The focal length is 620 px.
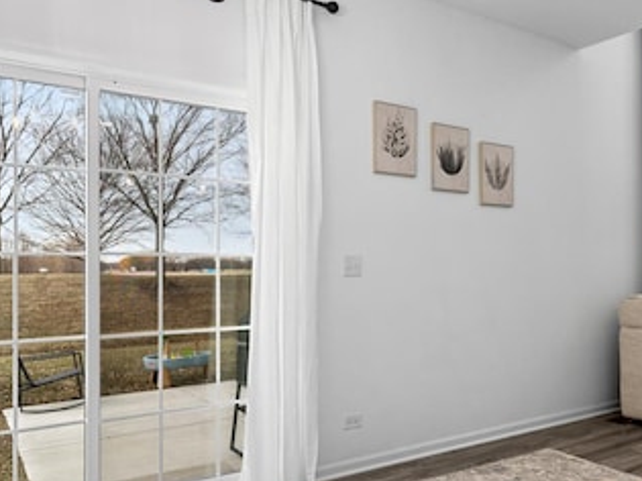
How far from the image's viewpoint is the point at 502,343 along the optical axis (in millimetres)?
4180

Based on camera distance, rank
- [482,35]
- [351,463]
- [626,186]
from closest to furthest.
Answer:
[351,463]
[482,35]
[626,186]

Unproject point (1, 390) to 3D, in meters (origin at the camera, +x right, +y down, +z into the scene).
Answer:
(-1.35, 0.64, 2.77)

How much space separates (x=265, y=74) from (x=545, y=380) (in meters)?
2.92

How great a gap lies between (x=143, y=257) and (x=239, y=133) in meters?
0.83

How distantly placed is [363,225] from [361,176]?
283 millimetres

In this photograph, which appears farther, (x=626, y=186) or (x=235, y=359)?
(x=626, y=186)

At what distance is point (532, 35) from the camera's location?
443 cm

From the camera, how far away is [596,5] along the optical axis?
12.7 feet

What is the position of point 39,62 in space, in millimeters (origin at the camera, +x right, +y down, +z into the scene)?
(-1200, -766, 2820)

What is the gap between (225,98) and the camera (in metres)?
3.27

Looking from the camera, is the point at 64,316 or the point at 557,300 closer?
the point at 64,316

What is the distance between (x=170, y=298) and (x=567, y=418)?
10.2ft

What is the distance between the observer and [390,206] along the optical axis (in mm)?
3718

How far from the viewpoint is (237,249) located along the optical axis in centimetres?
333

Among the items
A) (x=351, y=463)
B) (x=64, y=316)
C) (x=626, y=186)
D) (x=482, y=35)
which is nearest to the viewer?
(x=64, y=316)

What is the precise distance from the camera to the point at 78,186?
2.94m

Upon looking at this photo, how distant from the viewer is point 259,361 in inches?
122

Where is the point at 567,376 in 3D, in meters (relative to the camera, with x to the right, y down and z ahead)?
(1.87, 1.02, 4.54)

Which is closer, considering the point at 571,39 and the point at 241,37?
the point at 241,37

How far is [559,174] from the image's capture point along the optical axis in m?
4.55

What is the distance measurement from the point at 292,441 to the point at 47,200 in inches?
63.6

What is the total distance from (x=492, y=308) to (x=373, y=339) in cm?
100
